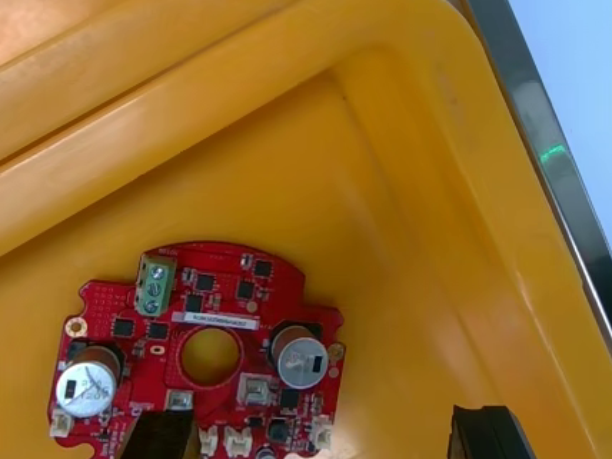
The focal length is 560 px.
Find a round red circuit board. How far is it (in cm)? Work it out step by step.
Location: (200, 368)
Endpoints: (58, 350), (335, 404)
Apparent size = √((335 − 58)² + (404 − 350)²) = 282 px
Actual size ≈ 9.1 cm
Depth = focal length × actual size / apparent size = 560 × 9.1 / 282 = 18.1 cm
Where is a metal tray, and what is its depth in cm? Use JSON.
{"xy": [494, 17], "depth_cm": 16.3}
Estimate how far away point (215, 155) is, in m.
0.179
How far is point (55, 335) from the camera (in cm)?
17.7
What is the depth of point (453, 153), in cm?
12.8
